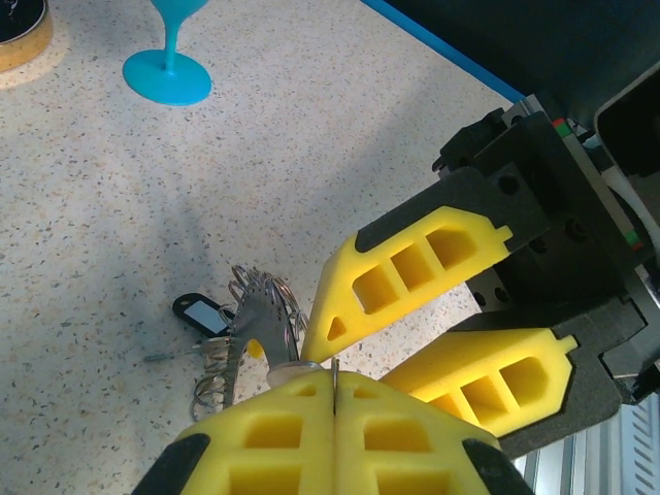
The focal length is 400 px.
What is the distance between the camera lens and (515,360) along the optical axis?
10.2cm

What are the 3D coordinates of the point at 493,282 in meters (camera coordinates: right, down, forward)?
(0.061, 0.013, 0.148)

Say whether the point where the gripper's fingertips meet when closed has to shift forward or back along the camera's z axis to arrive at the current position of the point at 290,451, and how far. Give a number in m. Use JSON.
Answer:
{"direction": "back", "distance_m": 0.032}

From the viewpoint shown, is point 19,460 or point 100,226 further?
point 100,226

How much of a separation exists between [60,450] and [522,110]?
25.0 cm

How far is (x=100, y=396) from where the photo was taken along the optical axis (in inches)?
8.47

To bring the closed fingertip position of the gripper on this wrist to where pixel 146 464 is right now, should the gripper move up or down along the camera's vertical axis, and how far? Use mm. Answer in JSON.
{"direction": "down", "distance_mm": 79}

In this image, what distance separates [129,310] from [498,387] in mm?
218

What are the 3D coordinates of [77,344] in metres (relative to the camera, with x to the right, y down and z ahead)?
(-0.142, 0.055, 0.224)

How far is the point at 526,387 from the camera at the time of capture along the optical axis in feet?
0.345

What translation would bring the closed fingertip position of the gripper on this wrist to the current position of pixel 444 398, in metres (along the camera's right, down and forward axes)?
(0.029, 0.005, 0.011)

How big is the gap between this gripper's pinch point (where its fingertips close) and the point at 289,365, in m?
0.022

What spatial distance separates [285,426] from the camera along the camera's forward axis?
0.072 m

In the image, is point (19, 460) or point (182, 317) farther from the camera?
point (182, 317)

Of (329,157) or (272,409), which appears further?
(329,157)

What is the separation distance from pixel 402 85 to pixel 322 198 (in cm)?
24.0

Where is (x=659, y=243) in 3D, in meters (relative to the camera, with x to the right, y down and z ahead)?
(0.096, -0.001, 0.116)

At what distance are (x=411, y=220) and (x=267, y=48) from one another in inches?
15.94

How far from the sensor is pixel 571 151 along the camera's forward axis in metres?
0.110

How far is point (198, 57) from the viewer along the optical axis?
1.287 feet

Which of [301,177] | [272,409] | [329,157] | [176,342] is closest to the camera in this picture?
[272,409]

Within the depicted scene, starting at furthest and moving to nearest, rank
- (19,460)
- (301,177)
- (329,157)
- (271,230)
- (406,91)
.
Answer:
(406,91), (329,157), (301,177), (271,230), (19,460)

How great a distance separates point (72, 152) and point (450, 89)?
452 millimetres

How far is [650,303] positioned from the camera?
10.3 centimetres

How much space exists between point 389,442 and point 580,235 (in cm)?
7.9

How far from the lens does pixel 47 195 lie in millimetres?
264

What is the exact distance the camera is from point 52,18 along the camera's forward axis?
35.1cm
